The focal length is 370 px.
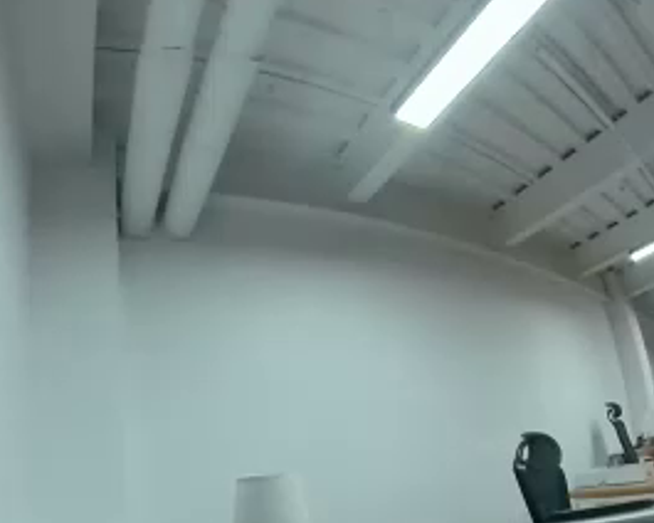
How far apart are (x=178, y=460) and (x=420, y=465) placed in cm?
136.4

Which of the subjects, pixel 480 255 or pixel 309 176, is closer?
pixel 309 176

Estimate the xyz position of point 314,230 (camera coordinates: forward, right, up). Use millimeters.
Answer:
(2368, -70, 180)

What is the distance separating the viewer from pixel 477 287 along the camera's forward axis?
118.03 inches

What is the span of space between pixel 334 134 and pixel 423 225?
0.882 meters

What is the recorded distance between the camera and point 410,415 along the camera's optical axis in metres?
2.091

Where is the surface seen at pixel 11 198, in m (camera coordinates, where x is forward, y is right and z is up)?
(0.932, -0.927, 0.283)

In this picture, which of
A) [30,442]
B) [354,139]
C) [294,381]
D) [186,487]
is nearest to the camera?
[30,442]

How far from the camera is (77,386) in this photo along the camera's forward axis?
107.4cm

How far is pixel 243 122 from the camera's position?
83.78 inches

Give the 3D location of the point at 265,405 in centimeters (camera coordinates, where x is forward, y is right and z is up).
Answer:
(164.5, -25.4, -65.2)

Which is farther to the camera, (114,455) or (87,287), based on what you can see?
(87,287)

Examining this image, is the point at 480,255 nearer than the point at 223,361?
No

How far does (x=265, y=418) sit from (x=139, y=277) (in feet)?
2.965

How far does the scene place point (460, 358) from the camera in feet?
8.302

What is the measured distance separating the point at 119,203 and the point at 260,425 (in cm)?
127.6

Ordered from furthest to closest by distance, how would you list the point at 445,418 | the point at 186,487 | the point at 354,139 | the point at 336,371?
1. the point at 354,139
2. the point at 445,418
3. the point at 336,371
4. the point at 186,487

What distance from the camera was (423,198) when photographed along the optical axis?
3015 mm

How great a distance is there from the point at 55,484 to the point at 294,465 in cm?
108.4

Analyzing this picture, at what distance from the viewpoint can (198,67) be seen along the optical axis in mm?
1712

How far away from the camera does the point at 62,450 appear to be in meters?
0.924

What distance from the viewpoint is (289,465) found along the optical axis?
1.566m

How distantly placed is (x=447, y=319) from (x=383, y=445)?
40.52 inches
